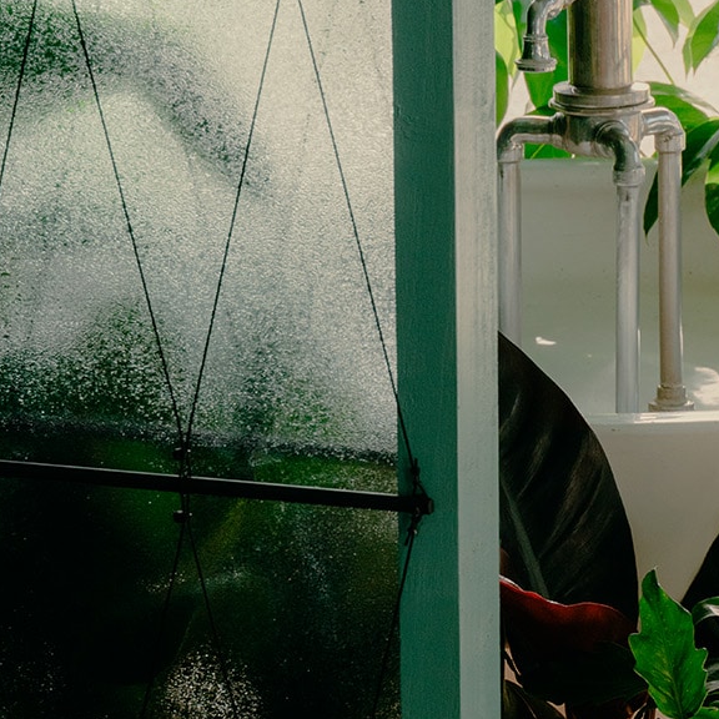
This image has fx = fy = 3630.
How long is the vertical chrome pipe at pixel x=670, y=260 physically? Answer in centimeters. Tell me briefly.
I'd put the vertical chrome pipe at pixel x=670, y=260 at 24 centimetres.
